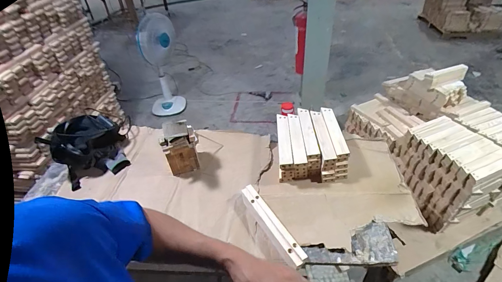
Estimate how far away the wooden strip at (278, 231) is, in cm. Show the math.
Edge pixels: (241, 189), (301, 265)
Physical span ≈ 28.7 cm
Apparent span = √((301 - 241)² + (265 - 189)²) = 97 px
Focal length ≈ 280 px
Distance = focal length · physical span / apparent span = 280 · 28.7 / 97 = 82.8 cm
